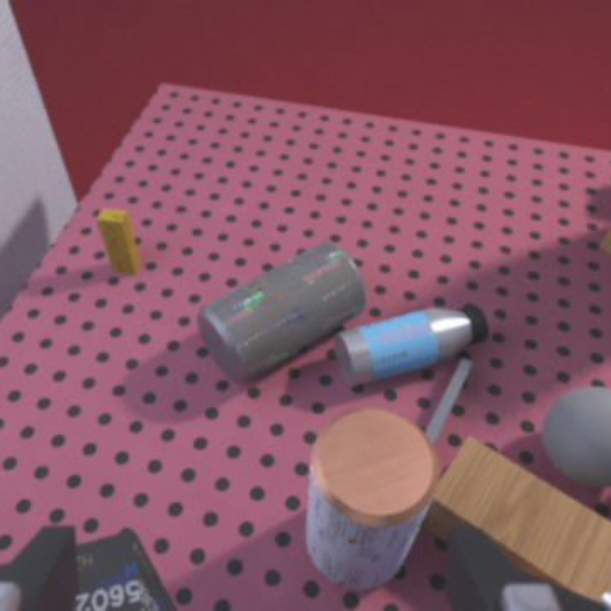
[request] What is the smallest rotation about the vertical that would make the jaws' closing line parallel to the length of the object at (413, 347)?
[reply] 17 degrees
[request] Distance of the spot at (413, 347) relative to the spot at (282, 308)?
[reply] 10cm
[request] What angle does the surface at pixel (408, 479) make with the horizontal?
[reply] 0 degrees
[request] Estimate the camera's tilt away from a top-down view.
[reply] 38 degrees
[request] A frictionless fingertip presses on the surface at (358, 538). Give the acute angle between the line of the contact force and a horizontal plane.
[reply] 0 degrees
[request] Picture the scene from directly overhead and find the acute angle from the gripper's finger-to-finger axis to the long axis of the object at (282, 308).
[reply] 35 degrees
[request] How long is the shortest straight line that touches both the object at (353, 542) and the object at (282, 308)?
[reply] 10cm
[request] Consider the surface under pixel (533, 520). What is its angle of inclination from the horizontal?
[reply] 0 degrees
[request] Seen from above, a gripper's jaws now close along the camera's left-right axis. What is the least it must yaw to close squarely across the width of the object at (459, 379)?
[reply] 27 degrees
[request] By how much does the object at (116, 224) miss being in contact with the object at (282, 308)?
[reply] 10cm
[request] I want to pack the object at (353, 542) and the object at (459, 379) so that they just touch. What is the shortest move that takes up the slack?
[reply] 4cm
